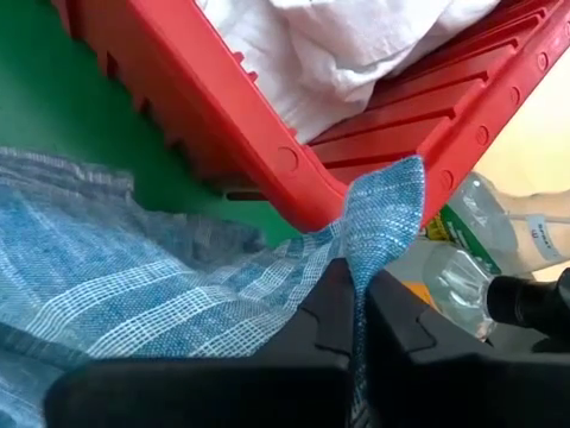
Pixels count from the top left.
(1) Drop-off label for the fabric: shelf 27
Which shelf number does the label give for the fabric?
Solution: The label gives shelf 27.
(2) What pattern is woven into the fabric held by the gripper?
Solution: It has pale, white-looking stripes running across it.
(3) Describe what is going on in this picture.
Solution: A dark gripper is pinching a piece of blue fabric near a red plastic basket that has white cloth inside. Clear bottles lie off to the right, and there is a green surface on the left.
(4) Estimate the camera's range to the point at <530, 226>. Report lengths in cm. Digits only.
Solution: 24.6
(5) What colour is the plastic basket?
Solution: The basket is red.
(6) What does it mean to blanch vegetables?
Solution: Boil briefly, then cool in ice water.
